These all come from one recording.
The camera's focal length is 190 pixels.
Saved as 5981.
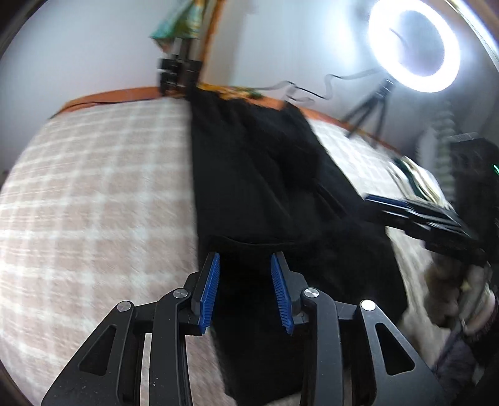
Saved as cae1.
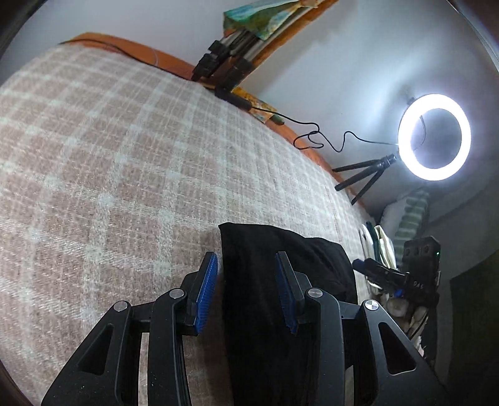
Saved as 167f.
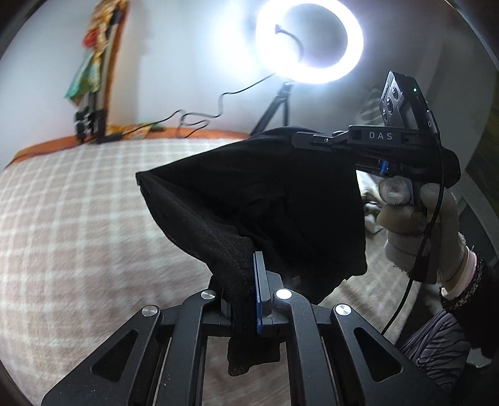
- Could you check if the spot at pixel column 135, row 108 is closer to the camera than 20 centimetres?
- No.
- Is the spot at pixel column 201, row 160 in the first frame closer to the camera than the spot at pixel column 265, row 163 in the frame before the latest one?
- Yes.
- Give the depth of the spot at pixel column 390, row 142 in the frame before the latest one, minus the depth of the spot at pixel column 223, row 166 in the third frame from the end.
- 21.0 centimetres.
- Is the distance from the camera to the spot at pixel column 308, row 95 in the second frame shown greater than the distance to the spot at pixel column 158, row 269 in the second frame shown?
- Yes.
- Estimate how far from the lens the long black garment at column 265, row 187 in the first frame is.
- 18.4 centimetres.
